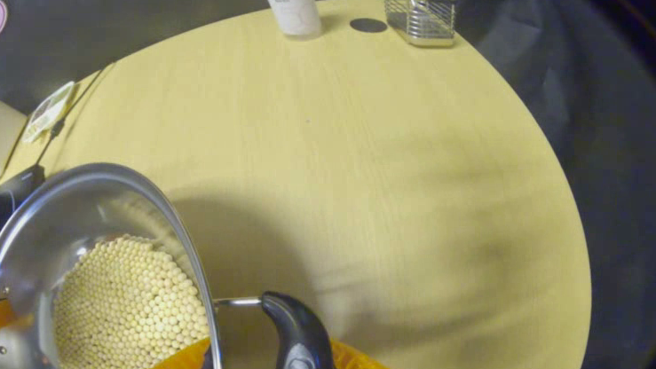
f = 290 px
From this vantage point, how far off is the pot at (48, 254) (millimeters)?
159 mm

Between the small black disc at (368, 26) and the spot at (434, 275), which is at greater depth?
The small black disc at (368, 26)

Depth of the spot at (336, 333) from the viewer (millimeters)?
192 mm

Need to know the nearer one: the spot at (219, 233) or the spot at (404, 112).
The spot at (219, 233)

